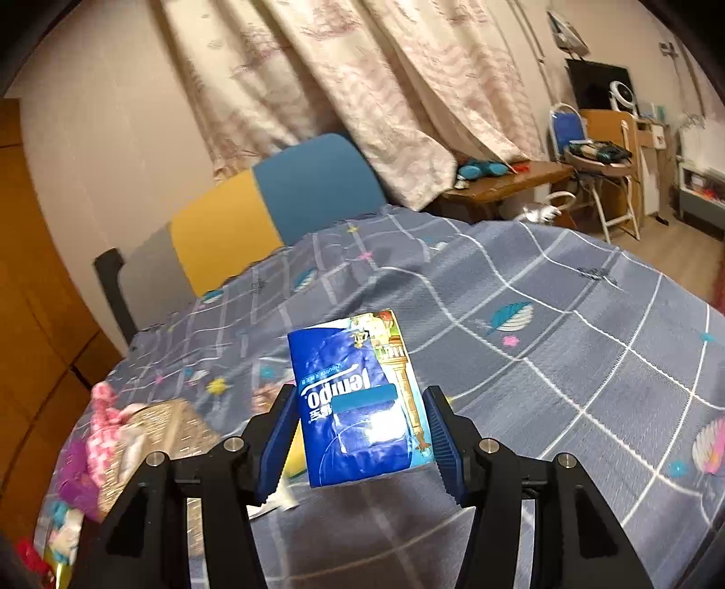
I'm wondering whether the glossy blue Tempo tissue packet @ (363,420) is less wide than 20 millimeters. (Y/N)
N
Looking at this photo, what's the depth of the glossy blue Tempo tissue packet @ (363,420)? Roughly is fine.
About 10 centimeters
